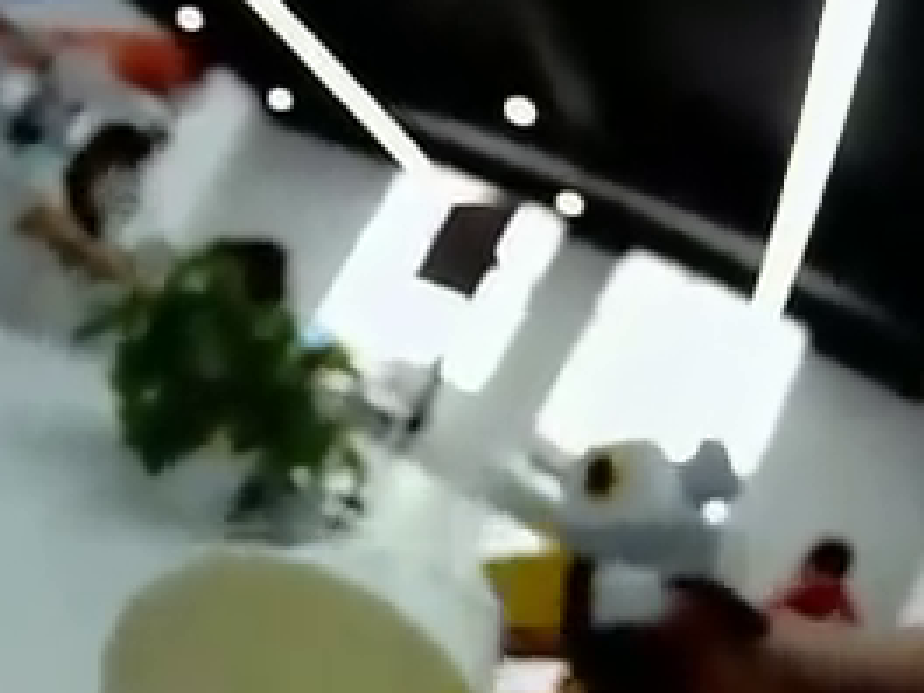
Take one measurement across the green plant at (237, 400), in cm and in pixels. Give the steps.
Actual span ≈ 31.8 cm
Edges: (186, 259), (274, 498)
Span in pixels = √((274 - 186)² + (498 - 259)²) = 255 px
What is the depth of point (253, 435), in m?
0.851
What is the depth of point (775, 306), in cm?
531.5
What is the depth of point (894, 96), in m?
2.594
